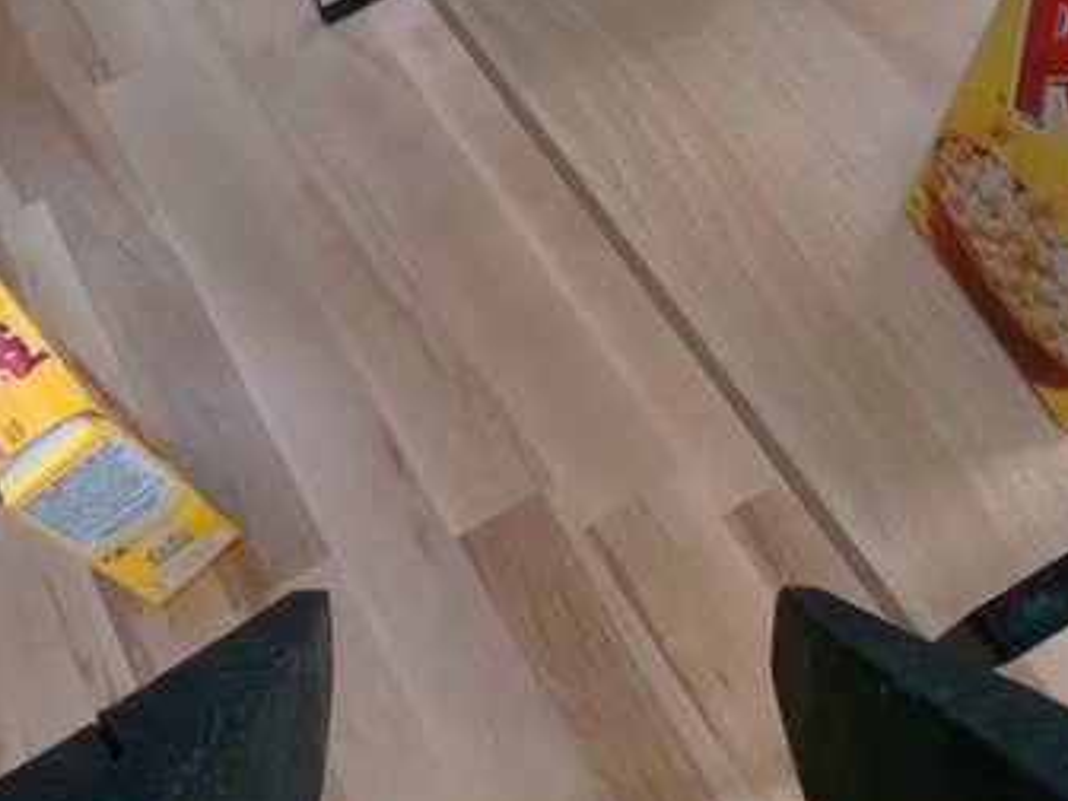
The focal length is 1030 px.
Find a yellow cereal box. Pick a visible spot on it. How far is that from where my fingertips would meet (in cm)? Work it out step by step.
Where the fingertips would meet: pixel (566, 628), depth: about 10.9 cm
Yellow cereal box: pixel (71, 468), depth: about 29.9 cm
Ahead = object depth - fingertip depth = 29.9 - 10.9 = 19.0 cm
Right of the fingertips: about -12.6 cm
Down from the fingertips: about -1.4 cm
Distance = sqrt(ahead^2 + right^2 + down^2) = sqrt(19.0^2 + (-12.6)^2 + (-1.4)^2) = 22.8 cm
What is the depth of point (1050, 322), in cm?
22.5
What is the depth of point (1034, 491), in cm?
23.2
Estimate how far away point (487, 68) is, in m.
0.303
